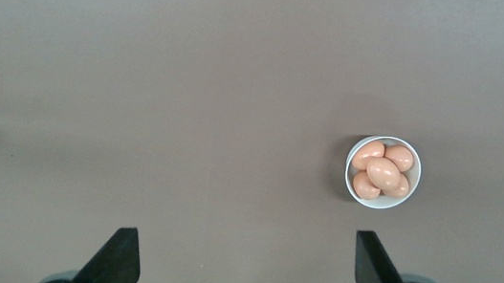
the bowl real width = 12 cm
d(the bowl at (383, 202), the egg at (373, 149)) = 9 cm
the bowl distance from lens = 59 cm
